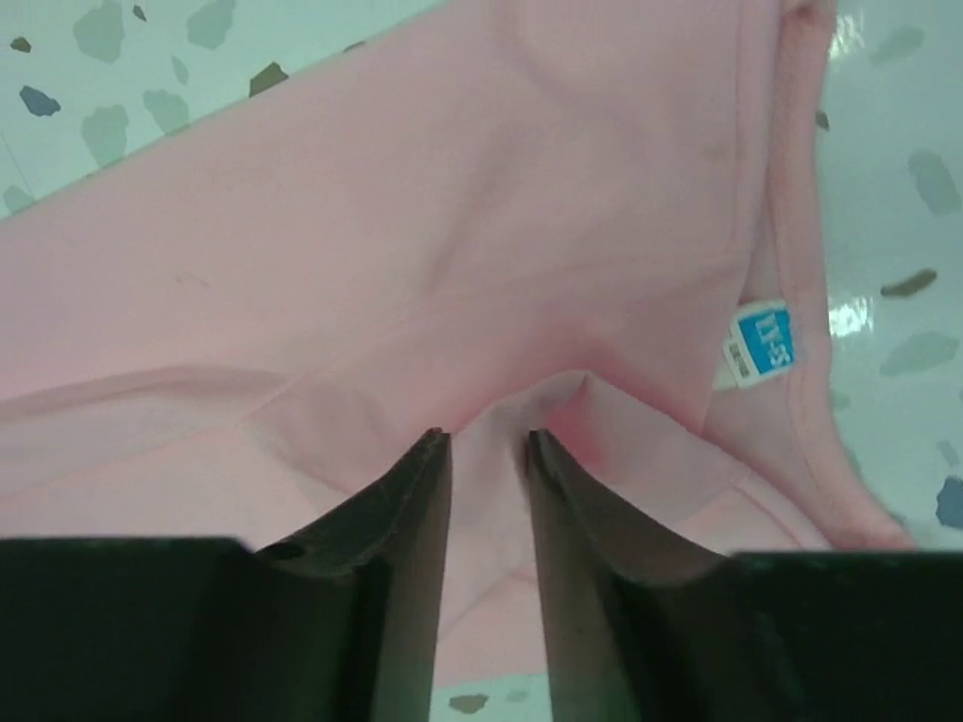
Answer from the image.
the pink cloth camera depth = 18.8 cm
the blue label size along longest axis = 2.0 cm
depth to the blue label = 18.2 cm
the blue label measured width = 1.3 cm
